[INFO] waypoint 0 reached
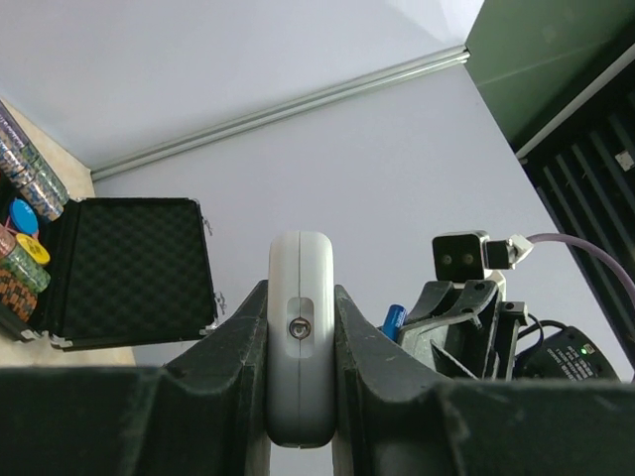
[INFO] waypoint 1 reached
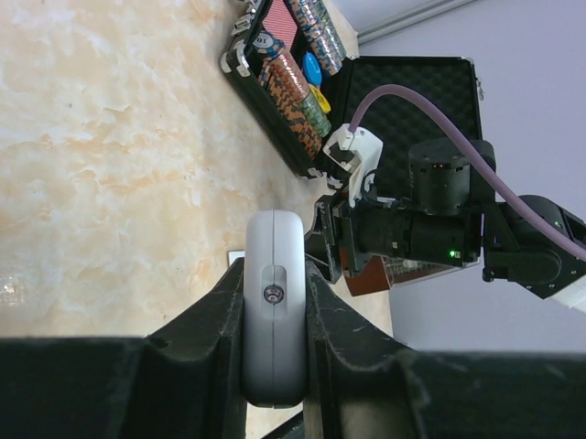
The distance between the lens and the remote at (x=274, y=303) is 103 millimeters.
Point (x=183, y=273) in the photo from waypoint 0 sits 648 millimeters from the camera.
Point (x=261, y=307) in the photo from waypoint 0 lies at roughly 118 millimeters from the camera.
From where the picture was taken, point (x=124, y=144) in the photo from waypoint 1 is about 309 millimeters away.
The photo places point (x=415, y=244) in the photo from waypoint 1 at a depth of 390 millimeters.
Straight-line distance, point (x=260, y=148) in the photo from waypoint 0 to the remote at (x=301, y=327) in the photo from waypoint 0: 954 millimeters.
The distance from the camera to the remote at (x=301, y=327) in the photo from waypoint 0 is 103 millimeters.
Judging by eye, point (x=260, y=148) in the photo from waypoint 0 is 1018 millimeters from the camera.
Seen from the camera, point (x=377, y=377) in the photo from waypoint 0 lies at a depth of 77 millimeters.
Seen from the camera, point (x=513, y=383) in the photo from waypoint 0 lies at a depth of 36 millimeters.
